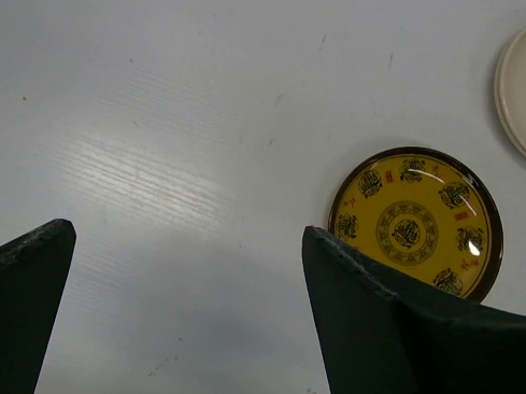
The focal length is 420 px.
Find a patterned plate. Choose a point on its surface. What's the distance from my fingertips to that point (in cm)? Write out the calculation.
Where the fingertips would meet: at (184, 233), depth ≈ 14.9 cm
Patterned plate: at (411, 208), depth ≈ 36.0 cm
Forward = object depth − fingertip depth = 36.0 − 14.9 = 21.1 cm
Right of the fingertips ≈ 18.5 cm
Down from the fingertips ≈ 0.2 cm
Total distance = √(forward² + right² + down²) = √(21.1² + 18.5² + 0.2²) = 28.1 cm
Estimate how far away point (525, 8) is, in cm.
39.0
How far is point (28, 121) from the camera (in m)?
0.35
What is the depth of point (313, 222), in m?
0.36
